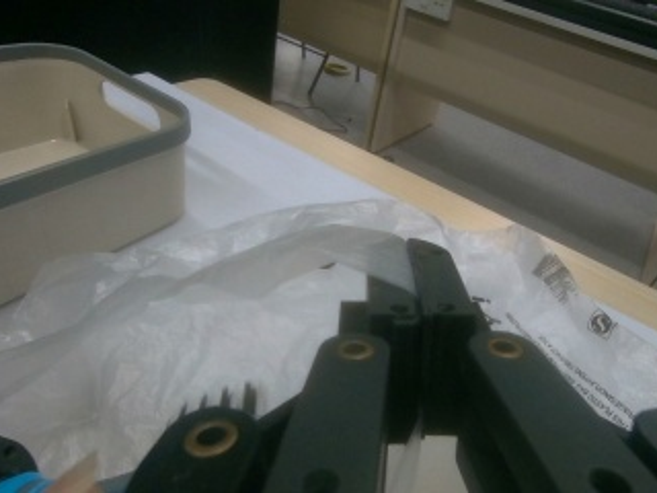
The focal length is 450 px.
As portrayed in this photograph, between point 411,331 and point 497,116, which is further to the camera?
point 497,116

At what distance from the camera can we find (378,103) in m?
1.772

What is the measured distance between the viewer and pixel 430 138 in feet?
7.120

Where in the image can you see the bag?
[187, 329]

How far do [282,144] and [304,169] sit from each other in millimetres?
57

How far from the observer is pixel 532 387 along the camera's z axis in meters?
0.058

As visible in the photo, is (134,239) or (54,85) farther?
(54,85)

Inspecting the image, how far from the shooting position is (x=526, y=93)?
1445 millimetres

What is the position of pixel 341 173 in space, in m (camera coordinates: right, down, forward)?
(0.015, -0.079, 0.485)

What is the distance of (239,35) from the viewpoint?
116.3cm

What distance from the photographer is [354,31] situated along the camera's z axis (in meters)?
1.703

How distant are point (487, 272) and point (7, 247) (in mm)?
308

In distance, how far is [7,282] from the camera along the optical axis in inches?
11.60

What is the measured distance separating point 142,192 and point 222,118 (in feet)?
0.773

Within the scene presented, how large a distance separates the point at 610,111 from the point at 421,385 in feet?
5.139

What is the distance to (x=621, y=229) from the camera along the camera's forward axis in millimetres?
1786

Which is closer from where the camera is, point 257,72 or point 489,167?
point 257,72

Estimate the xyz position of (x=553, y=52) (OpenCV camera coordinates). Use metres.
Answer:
(0.698, -0.604, 1.328)
